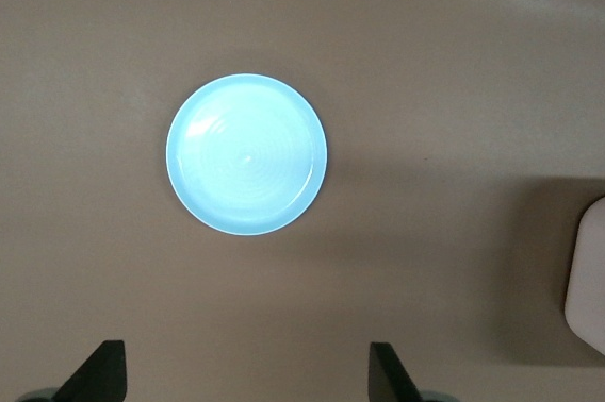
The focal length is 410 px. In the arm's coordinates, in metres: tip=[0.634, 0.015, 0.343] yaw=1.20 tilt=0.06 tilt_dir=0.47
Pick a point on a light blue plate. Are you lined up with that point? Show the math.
Light blue plate: at (246, 141)
Where the gripper would land: (251, 225)
Error right in the picture ≈ -0.002 m
Error up in the picture ≈ 0.100 m
Picture right, in the arm's axes = (cos(yaw), sin(yaw)) = (cos(1.20), sin(1.20)) = (0.362, 0.932)
Picture up, in the arm's axes = (-sin(yaw), cos(yaw)) = (-0.932, 0.362)
Move = error right * picture right + error up * picture up = -0.002 * (0.362, 0.932) + 0.100 * (-0.932, 0.362) = (-0.094, 0.034) m
New position = tip + move = (0.634, 0.015) + (-0.094, 0.034) = (0.540, 0.049) m
Length of the move = sqrt((-0.094)^2 + 0.034^2) = 0.100 m
Lined up (within 0.02 m)? 0.100 >= 0.02, so no
